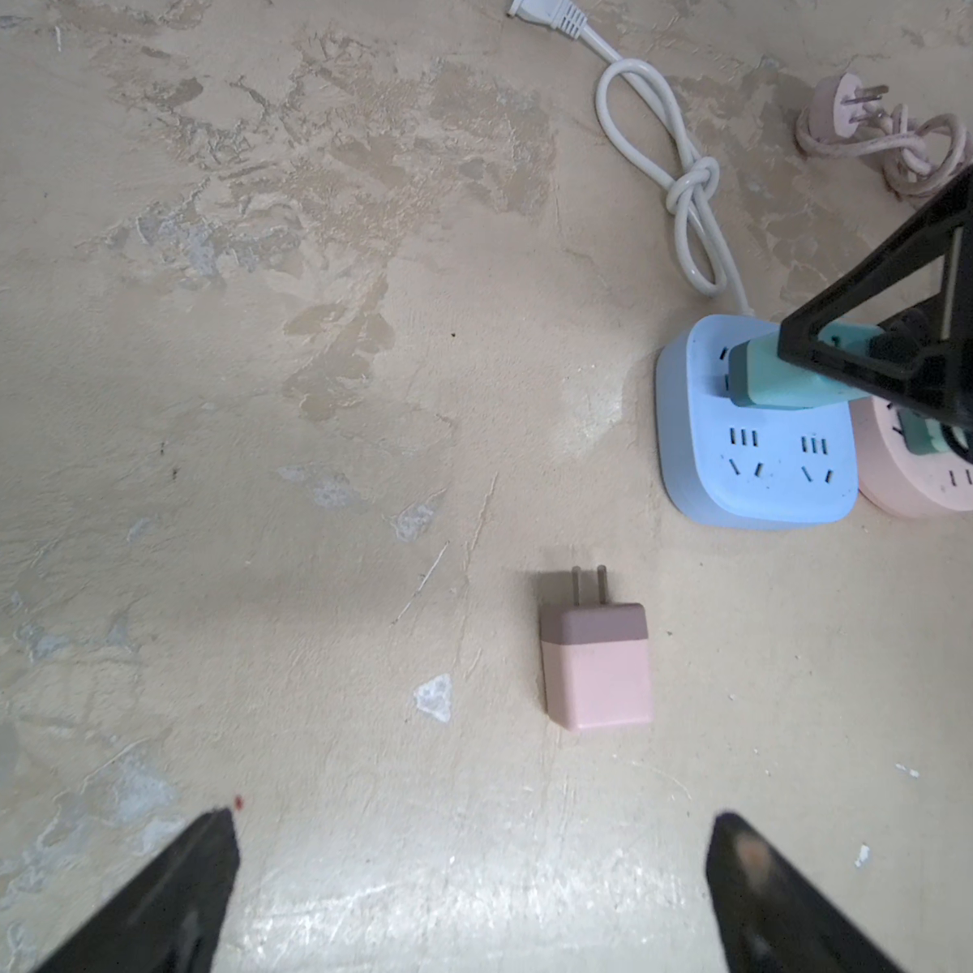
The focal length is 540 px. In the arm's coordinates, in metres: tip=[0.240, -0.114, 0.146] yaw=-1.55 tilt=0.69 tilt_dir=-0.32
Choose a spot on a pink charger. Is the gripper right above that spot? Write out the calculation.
Pink charger: at (597, 675)
Going straight down, the gripper lands at: (379, 663)
Error right in the picture ≈ 0.085 m
Error up in the picture ≈ -0.005 m
Picture right, in the arm's axes = (cos(yaw), sin(yaw)) = (cos(-1.55), sin(-1.55)) = (0.021, -1.000)
Picture up, in the arm's axes = (-sin(yaw), cos(yaw)) = (1.000, 0.021)
Move = error right * picture right + error up * picture up = 0.085 * (0.021, -1.000) + (-0.005) * (1.000, 0.021) = (-0.003, -0.085) m
Goal = tip + move = (0.240, -0.114) + (-0.003, -0.085) = (0.237, -0.199) m
Length of the move = sqrt((-0.003)^2 + (-0.085)^2) = 0.085 m
Lined up (within 0.02 m)? 0.085 >= 0.02, so no
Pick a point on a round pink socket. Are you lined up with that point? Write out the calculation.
Round pink socket: at (937, 498)
Going straight down, the gripper lands at: (379, 663)
Error right in the picture ≈ 0.288 m
Error up in the picture ≈ 0.069 m
Picture right, in the arm's axes = (cos(yaw), sin(yaw)) = (cos(-1.55), sin(-1.55)) = (0.021, -1.000)
Picture up, in the arm's axes = (-sin(yaw), cos(yaw)) = (1.000, 0.021)
Move = error right * picture right + error up * picture up = 0.288 * (0.021, -1.000) + 0.069 * (1.000, 0.021) = (0.075, -0.287) m
Goal = tip + move = (0.240, -0.114) + (0.075, -0.287) = (0.315, -0.401) m
Length of the move = sqrt(0.075^2 + (-0.287)^2) = 0.297 m
Lined up (within 0.02 m)? 0.297 >= 0.02, so no
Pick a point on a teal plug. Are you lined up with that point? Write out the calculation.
Teal plug: at (769, 379)
Going straight down, the gripper lands at: (379, 663)
Error right in the picture ≈ 0.154 m
Error up in the picture ≈ 0.109 m
Picture right, in the arm's axes = (cos(yaw), sin(yaw)) = (cos(-1.55), sin(-1.55)) = (0.021, -1.000)
Picture up, in the arm's axes = (-sin(yaw), cos(yaw)) = (1.000, 0.021)
Move = error right * picture right + error up * picture up = 0.154 * (0.021, -1.000) + 0.109 * (1.000, 0.021) = (0.112, -0.152) m
Goal = tip + move = (0.240, -0.114) + (0.112, -0.152) = (0.352, -0.266) m
Length of the move = sqrt(0.112^2 + (-0.152)^2) = 0.189 m
Lined up (within 0.02 m)? 0.189 >= 0.02, so no
